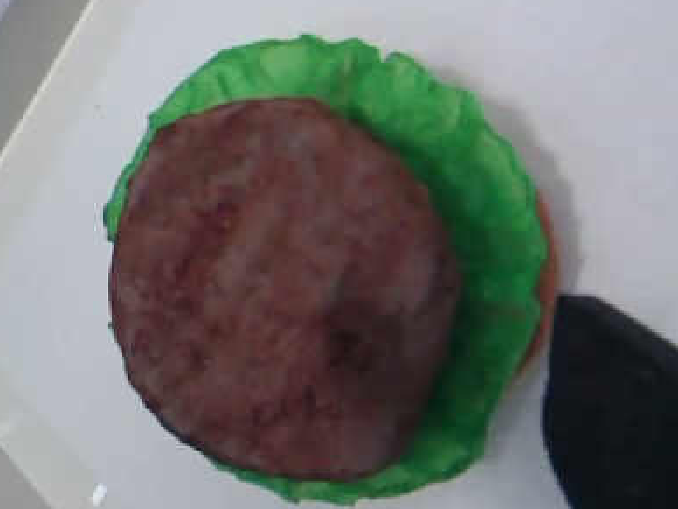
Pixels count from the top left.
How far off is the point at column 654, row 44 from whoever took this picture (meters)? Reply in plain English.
The estimated depth of the point at column 654, row 44 from the camera is 0.200 meters.
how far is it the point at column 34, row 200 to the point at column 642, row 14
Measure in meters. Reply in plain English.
The point at column 34, row 200 and the point at column 642, row 14 sit about 0.197 meters from each other.
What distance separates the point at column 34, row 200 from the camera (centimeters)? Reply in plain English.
The z-distance from the camera to the point at column 34, row 200 is 28.4 centimeters.
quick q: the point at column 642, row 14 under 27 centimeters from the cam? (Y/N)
Y.
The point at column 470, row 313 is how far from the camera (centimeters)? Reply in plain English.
The camera sees the point at column 470, row 313 at a depth of 20.1 centimeters.
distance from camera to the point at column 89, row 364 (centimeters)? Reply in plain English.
Measured from the camera, the point at column 89, row 364 is 27.8 centimeters away.
